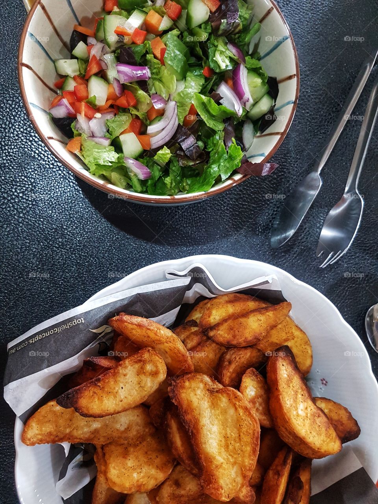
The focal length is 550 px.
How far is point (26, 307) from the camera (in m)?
0.429
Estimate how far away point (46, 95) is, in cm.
38.2
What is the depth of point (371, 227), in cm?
46.0
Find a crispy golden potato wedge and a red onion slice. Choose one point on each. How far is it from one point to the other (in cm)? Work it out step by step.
Crispy golden potato wedge: at (82, 426), depth ~ 35.4 cm
Red onion slice: at (132, 73), depth ~ 37.9 cm
Offset across the image ~ 23.6 cm
Depth offset = 37.9 - 35.4 = 2.5 cm
Distance = sqrt(offset across the image**2 + depth offset**2) = sqrt(23.6**2 + 2.5**2) = 23.7 cm
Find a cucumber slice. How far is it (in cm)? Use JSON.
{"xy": [111, 28], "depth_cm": 37.9}
